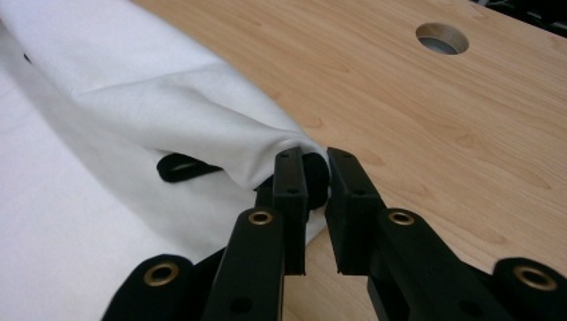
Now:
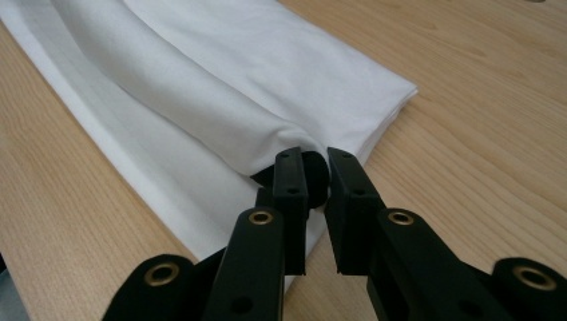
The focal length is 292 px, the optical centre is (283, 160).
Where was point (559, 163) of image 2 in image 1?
out of view
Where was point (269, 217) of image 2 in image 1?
on the gripper
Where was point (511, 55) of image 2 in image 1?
[417, 155]
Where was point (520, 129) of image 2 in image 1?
hidden
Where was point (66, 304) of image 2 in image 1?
out of view
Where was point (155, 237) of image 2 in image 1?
out of view
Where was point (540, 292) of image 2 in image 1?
on the gripper
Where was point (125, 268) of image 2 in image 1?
out of view
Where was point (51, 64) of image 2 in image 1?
out of view
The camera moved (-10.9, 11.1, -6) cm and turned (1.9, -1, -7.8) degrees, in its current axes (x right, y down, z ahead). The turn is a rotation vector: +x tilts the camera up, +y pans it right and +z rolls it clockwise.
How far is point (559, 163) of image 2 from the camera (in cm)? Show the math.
In image 1: out of view, so can't triangulate
Estimated depth ~ 19.4 cm
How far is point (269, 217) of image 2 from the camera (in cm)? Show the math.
In image 1: it moves with the camera, so can't triangulate
Estimated depth ~ 7.2 cm
